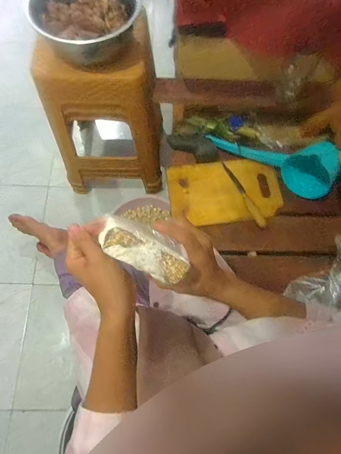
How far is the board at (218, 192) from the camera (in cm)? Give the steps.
Edge pixels: (168, 198), (279, 185)
Physical size parallel to the image plane ≈ 29.9 cm
Size in pixels = √((279 - 168)² + (198 - 185)²) = 112 px
Focal length ≈ 280 px
Depth = focal length × physical size / size in pixels = 280 × 29.9 / 112 = 74.8 cm
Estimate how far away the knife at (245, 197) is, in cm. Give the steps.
Edge pixels: (223, 162), (262, 227)
Physical size parallel to the image plane ≈ 19.9 cm
Size in pixels = √((262 - 223)² + (227 - 162)²) = 76 px
Depth = focal length × physical size / size in pixels = 280 × 19.9 / 76 = 73.3 cm
